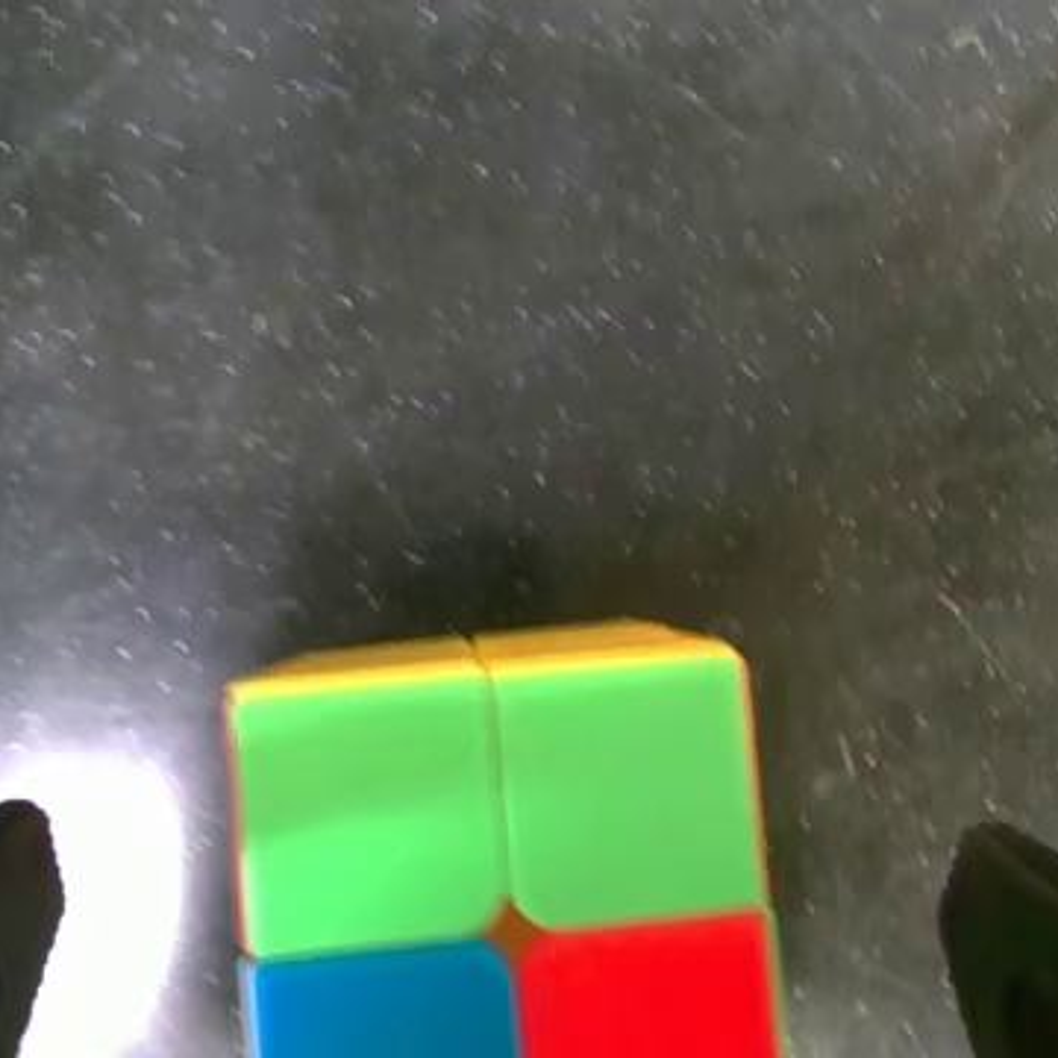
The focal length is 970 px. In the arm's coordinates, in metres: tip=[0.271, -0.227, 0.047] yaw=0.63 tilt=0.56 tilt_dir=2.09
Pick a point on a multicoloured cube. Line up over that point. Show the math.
Multicoloured cube: at (504, 909)
Spot straight below the gripper: (506, 833)
Gap right in the image ≈ 0.000 m
Gap up in the image ≈ -0.005 m
Image right, in the arm's axes = (cos(yaw), sin(yaw)) = (cos(0.63), sin(0.63)) = (0.808, 0.589)
Image up, in the arm's axes = (-sin(yaw), cos(yaw)) = (-0.589, 0.808)
Move = gap right * image right + gap up * image up = 0.000 * (0.808, 0.589) + (-0.005) * (-0.589, 0.808) = (0.003, -0.004) m
Goal = tip + move = (0.271, -0.227) + (0.003, -0.004) = (0.274, -0.231) m
Length of the move = sqrt(0.003^2 + (-0.004)^2) = 0.005 m
Already lined up (within 0.02 m)? 0.005 < 0.02, so yes
